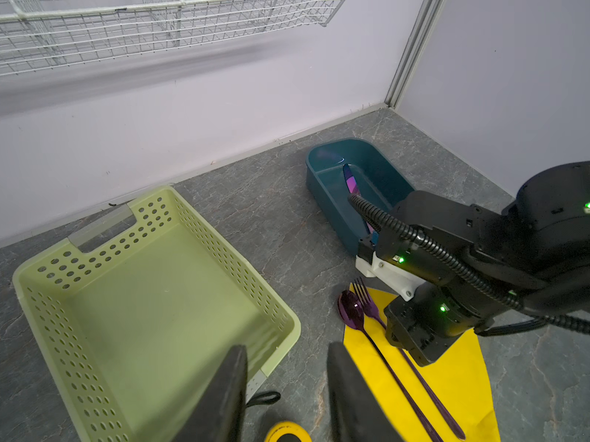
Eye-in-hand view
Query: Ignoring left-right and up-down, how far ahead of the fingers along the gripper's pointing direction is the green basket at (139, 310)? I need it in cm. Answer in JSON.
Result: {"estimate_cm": 20.6}
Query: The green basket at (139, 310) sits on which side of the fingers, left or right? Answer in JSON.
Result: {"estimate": "left"}
